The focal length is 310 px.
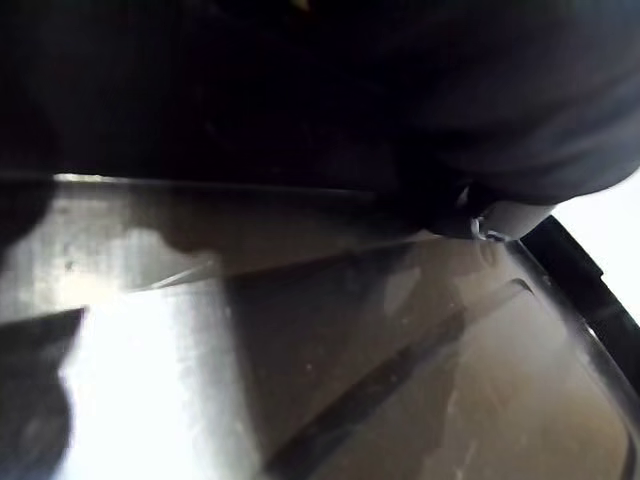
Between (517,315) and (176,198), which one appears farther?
(517,315)

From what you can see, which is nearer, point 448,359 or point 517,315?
point 448,359

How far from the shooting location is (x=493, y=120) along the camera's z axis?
2.88 inches

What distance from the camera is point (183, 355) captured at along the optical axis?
0.064 metres

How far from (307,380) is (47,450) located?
0.163 feet

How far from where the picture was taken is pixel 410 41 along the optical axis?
0.064 metres

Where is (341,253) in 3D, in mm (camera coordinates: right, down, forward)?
(5, -2, 105)

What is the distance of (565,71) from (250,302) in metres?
0.083

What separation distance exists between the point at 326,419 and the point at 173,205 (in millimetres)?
64

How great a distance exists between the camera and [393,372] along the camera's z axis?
0.098m

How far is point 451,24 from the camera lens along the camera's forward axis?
0.060m

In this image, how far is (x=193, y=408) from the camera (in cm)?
6.1

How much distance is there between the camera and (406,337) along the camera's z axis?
10.9 cm

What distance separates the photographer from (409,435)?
0.297 feet

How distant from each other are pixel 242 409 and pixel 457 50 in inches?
3.42

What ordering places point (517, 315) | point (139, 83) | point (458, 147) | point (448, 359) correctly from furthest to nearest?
point (517, 315)
point (448, 359)
point (458, 147)
point (139, 83)

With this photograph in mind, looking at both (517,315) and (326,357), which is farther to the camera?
(517,315)

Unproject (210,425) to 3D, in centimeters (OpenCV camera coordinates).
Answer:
(-2.3, 3.3, 6.2)

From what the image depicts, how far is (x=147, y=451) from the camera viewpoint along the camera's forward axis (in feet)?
0.213

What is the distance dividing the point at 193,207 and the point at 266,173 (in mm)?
25

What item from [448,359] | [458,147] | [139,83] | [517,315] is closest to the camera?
[139,83]

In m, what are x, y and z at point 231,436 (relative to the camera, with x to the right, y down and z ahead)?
(-0.019, 0.036, 0.063)

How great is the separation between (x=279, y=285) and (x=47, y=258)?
4.8 cm
